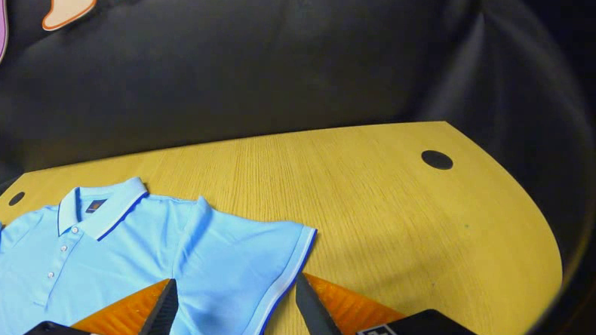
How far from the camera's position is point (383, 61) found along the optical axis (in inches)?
15.00

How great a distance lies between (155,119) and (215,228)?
267mm

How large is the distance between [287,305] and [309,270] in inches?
1.66

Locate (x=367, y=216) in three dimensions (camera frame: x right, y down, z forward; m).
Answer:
(0.081, 0.059, 0.258)

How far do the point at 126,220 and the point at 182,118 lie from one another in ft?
0.737

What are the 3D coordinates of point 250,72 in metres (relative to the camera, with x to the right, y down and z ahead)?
(-0.067, -0.173, 0.355)

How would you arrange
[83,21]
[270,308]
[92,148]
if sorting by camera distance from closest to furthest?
[270,308] < [83,21] < [92,148]

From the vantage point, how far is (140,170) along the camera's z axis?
0.350 m

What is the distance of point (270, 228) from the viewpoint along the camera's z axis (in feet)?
0.794

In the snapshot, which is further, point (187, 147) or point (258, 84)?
point (187, 147)

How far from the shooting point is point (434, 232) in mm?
231

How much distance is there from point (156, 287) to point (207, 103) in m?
0.344

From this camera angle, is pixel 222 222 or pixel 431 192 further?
pixel 431 192

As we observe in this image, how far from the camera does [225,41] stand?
1.021 ft

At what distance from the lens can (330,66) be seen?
0.373 m

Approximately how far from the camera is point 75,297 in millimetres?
126

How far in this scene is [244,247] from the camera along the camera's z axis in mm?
221
